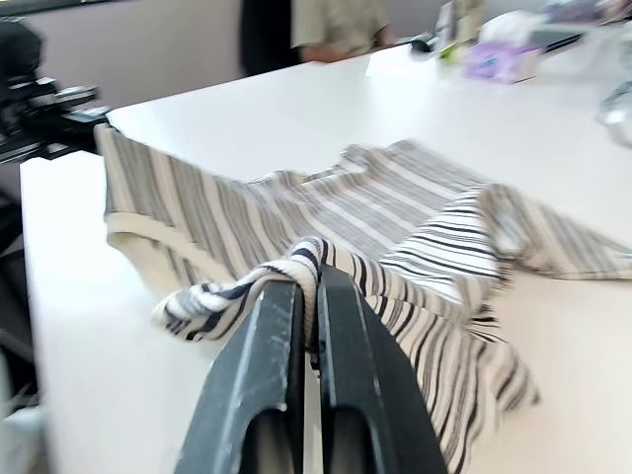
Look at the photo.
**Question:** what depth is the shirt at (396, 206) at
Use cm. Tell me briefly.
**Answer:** 31.3cm from the camera.

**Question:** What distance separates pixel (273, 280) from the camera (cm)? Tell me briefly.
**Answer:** About 8.2cm.

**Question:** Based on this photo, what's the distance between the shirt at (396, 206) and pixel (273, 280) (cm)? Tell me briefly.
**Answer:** About 25.7cm.

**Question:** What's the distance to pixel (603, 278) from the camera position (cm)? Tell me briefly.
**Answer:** Around 23.4cm.

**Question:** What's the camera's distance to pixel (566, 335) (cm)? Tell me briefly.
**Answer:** Roughly 21.2cm.

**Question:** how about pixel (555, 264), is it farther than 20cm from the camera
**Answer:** yep

